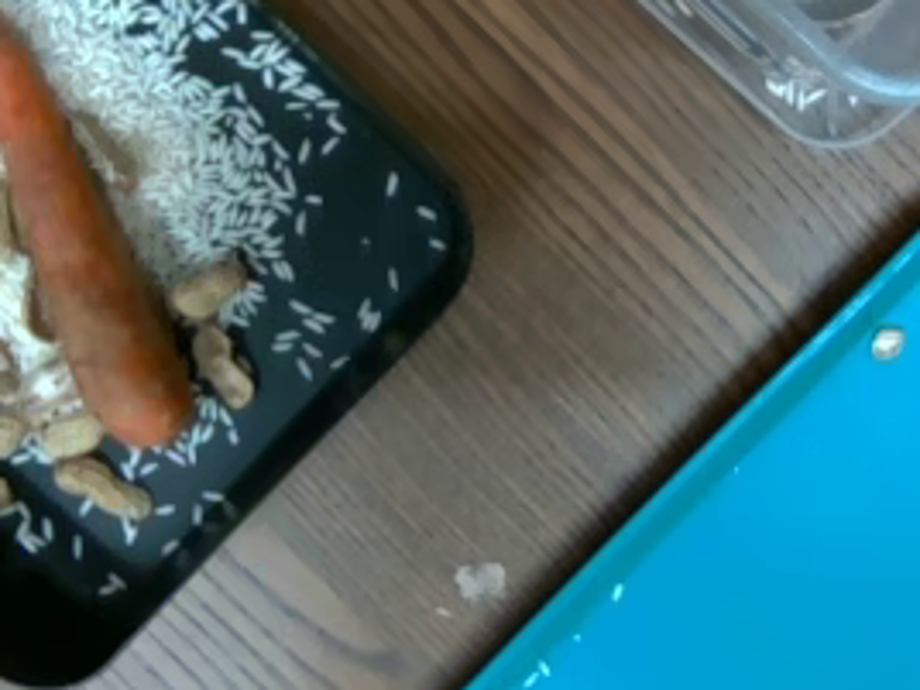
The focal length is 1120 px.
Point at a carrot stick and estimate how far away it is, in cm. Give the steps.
Location: (104, 310)
Endpoints: (24, 240), (105, 203)
Span in the image = √((105 - 24)² + (240 - 203)²) = 89 px
Physical span ≈ 2.3 cm
Depth = focal length · physical span / span in the image = 1120 · 2.3 / 89 = 28.9 cm
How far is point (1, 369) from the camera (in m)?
0.321
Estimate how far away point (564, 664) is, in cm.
33.7
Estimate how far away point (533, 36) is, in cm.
30.8
